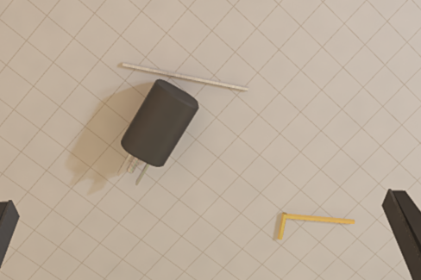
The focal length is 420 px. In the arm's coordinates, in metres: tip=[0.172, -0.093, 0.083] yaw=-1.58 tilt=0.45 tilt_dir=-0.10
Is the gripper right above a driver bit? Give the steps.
Driver bit: pixel (185, 76)
Where the gripper would land: (190, 89)
Offset right in the picture ≈ -0.003 m
Offset up in the picture ≈ 0.010 m
Picture right, in the arm's axes = (cos(yaw), sin(yaw)) = (cos(-1.58), sin(-1.58)) = (-0.009, -1.000)
Picture up, in the arm's axes = (-sin(yaw), cos(yaw)) = (1.000, -0.009)
Move = offset right · picture right + offset up · picture up = -0.003 · (-0.009, -1.000) + 0.010 · (1.000, -0.009) = (0.010, 0.003) m
Goal = tip + move = (0.172, -0.093) + (0.010, 0.003) = (0.182, -0.090) m
Length of the move = √(0.010² + 0.003²) = 0.010 m
Lined up (within 0.02 m)? 0.010 < 0.02, so yes
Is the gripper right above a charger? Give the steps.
Charger: pixel (158, 126)
Where the gripper would land: (190, 89)
Offset right in the picture ≈ -0.020 m
Offset up in the picture ≈ -0.014 m
Picture right, in the arm's axes = (cos(yaw), sin(yaw)) = (cos(-1.58), sin(-1.58)) = (-0.009, -1.000)
Picture up, in the arm's axes = (-sin(yaw), cos(yaw)) = (1.000, -0.009)
Move = offset right · picture right + offset up · picture up = -0.020 · (-0.009, -1.000) + (-0.014) · (1.000, -0.009) = (-0.014, 0.020) m
Goal = tip + move = (0.172, -0.093) + (-0.014, 0.020) = (0.158, -0.073) m
Length of the move = √((-0.014)² + 0.020²) = 0.024 m
Lined up (within 0.02 m)? 0.024 ≥ 0.02, so no
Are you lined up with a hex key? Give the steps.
Hex key: pixel (309, 218)
Where the gripper would land: (190, 89)
Offset right in the picture ≈ 0.081 m
Offset up in the picture ≈ -0.095 m
Picture right, in the arm's axes = (cos(yaw), sin(yaw)) = (cos(-1.58), sin(-1.58)) = (-0.009, -1.000)
Picture up, in the arm's axes = (-sin(yaw), cos(yaw)) = (1.000, -0.009)
Move = offset right · picture right + offset up · picture up = 0.081 · (-0.009, -1.000) + (-0.095) · (1.000, -0.009) = (-0.096, -0.080) m
Goal = tip + move = (0.172, -0.093) + (-0.096, -0.080) = (0.076, -0.173) m
Length of the move = √((-0.096)² + (-0.080)²) = 0.125 m
Lined up (within 0.02 m)? 0.125 ≥ 0.02, so no
